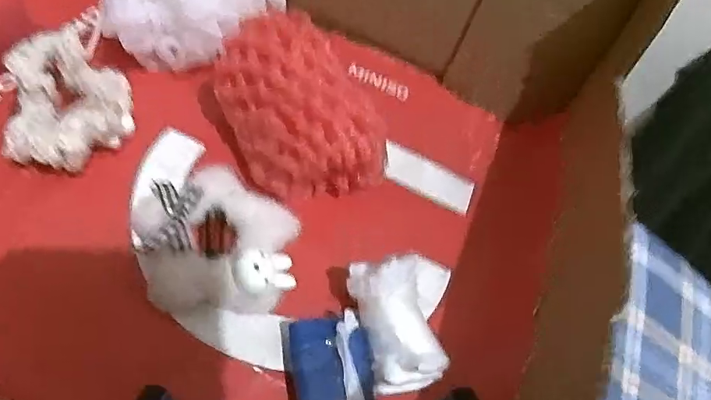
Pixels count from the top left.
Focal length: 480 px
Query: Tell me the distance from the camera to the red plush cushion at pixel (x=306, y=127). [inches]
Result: 6.6 inches
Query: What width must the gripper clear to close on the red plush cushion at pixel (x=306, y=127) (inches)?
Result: 2.1 inches
